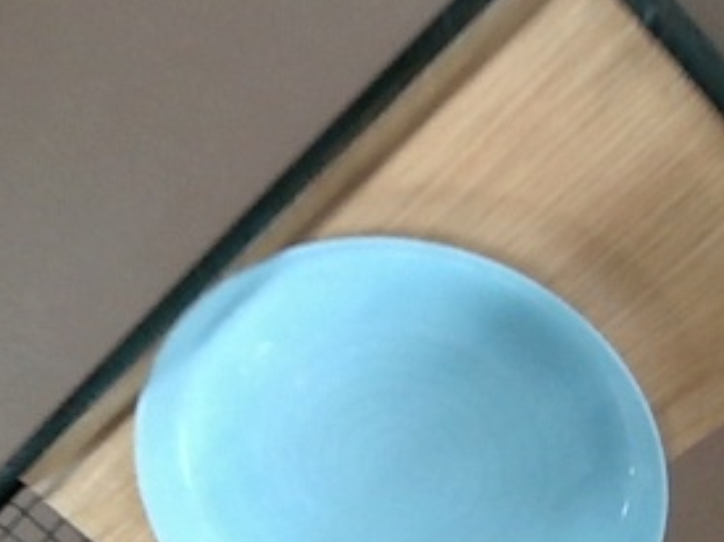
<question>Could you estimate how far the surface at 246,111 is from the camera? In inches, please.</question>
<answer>Roughly 19.4 inches.</answer>
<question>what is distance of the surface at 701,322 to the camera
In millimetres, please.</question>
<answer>It's roughly 319 millimetres from the lens.</answer>
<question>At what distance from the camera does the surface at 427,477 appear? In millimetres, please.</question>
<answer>The surface at 427,477 sits about 366 millimetres away.</answer>
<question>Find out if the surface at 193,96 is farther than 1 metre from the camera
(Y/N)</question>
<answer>N.</answer>
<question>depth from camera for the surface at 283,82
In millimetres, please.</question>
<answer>I'd estimate 485 millimetres.</answer>
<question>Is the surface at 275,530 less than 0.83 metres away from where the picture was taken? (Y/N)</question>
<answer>Y.</answer>
